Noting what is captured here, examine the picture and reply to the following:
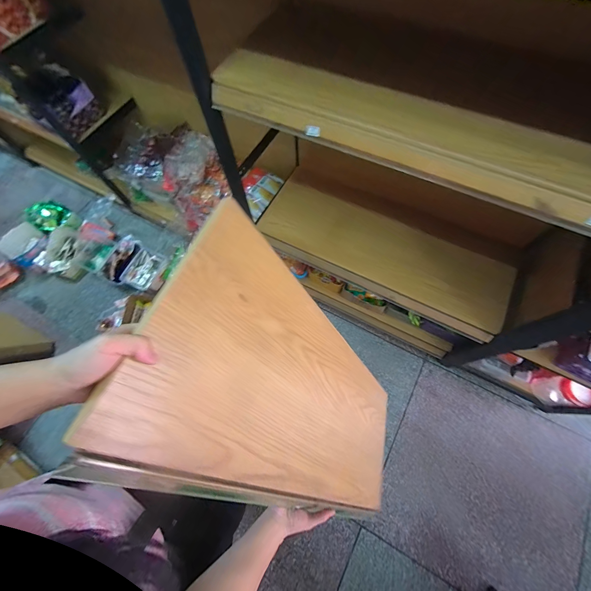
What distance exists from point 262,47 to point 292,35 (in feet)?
0.273

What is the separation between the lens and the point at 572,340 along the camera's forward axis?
0.722 m

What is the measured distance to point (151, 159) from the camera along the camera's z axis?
1.088m

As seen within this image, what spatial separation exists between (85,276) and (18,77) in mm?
800

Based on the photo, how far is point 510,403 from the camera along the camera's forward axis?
1.073m

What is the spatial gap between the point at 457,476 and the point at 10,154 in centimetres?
276.3

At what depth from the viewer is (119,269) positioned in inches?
50.29

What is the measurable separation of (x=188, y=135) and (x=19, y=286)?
3.623ft

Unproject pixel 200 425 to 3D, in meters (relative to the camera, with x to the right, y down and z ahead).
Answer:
(-0.117, 0.160, 0.326)

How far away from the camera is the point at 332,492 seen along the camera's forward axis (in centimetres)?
57.0

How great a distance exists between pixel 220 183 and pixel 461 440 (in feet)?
4.828

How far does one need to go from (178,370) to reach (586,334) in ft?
2.732

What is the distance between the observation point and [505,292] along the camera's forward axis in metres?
0.763

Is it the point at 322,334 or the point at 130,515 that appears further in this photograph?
the point at 322,334

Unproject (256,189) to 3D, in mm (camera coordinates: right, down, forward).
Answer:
(-161, -444, 1112)

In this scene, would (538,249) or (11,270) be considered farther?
(11,270)

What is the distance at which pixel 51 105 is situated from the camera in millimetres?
976

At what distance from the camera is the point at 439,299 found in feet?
2.797

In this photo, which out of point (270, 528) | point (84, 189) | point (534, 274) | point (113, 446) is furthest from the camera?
point (84, 189)

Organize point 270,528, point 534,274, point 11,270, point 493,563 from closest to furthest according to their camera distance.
1. point 270,528
2. point 534,274
3. point 493,563
4. point 11,270

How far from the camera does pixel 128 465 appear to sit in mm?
268

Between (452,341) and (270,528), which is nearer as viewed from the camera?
(270,528)

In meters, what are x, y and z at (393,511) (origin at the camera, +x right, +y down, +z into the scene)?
(0.367, 0.809, 0.993)
